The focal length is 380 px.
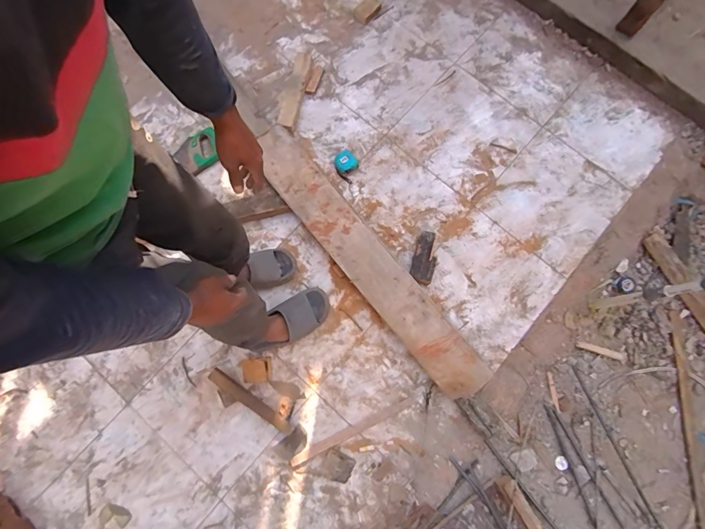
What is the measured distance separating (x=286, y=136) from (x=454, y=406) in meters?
1.034

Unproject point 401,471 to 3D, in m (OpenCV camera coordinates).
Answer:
(0.144, 0.613, 1.124)

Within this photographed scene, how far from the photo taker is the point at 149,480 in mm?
1110

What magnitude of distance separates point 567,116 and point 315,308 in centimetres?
115.9

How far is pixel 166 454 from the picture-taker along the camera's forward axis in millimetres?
1128

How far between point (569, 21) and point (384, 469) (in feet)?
5.827

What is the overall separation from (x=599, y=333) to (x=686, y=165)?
2.300ft

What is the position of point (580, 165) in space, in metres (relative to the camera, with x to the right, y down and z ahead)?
(0.809, -0.352, 1.344)

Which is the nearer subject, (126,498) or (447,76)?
(126,498)

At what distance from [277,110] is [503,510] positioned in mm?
1523

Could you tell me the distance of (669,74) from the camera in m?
1.358

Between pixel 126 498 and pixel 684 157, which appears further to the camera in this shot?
pixel 684 157

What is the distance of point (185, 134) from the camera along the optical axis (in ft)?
4.584

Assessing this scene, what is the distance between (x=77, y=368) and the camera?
1.182m

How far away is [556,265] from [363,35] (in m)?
1.114

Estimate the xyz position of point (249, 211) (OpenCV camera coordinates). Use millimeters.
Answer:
(-342, -176, 1263)

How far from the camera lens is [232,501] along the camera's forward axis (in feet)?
3.631

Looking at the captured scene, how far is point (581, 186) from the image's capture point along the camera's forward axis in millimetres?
1336

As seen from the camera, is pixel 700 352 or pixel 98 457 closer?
pixel 98 457

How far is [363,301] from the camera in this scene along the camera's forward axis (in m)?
1.225

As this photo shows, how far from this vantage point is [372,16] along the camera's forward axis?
148.8cm
